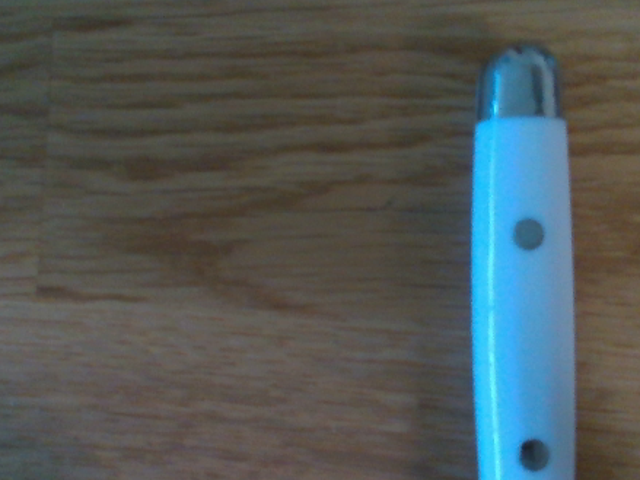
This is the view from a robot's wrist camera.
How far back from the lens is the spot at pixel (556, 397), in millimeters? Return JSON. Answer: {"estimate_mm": 145}
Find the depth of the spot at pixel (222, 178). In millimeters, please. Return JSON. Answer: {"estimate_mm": 161}
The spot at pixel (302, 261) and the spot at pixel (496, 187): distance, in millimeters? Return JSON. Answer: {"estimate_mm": 36}
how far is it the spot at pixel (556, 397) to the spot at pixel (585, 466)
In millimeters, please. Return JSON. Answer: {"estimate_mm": 22}
